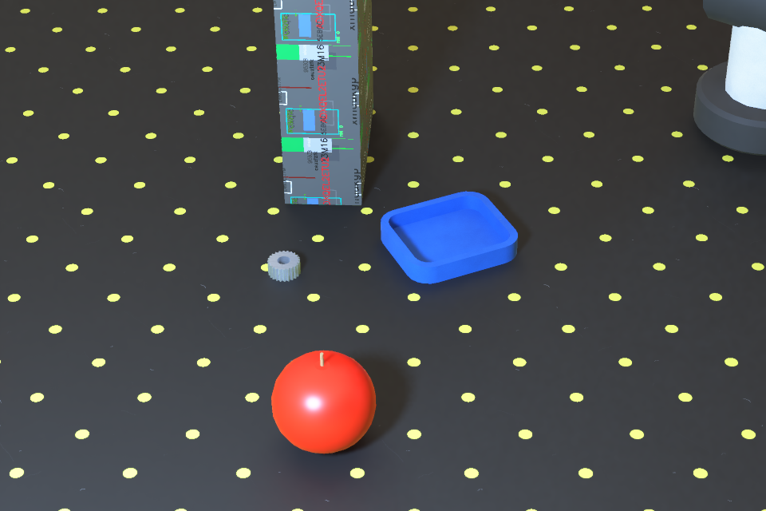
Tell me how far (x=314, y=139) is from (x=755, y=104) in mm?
395

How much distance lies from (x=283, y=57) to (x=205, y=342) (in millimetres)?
238

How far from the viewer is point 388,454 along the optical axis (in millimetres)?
1171

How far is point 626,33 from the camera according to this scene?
164.9cm

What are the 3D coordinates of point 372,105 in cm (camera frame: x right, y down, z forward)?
(-1.0, -13.6, 152.6)

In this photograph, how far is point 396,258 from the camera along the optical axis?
135.0 centimetres

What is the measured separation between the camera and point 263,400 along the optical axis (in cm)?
121.9

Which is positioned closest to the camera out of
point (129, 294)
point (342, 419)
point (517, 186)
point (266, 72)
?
point (342, 419)

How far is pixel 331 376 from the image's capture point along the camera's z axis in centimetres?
113.9

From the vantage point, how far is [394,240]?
1348mm

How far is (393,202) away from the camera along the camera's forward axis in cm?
142.0

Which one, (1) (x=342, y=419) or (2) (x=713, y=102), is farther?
(2) (x=713, y=102)

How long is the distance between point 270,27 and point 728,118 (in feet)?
1.561

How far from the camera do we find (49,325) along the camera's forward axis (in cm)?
129.2

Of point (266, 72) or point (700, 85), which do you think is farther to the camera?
point (266, 72)

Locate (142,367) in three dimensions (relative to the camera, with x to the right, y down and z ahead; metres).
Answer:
(-0.180, 0.084, 1.250)

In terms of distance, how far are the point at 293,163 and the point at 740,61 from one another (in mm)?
402
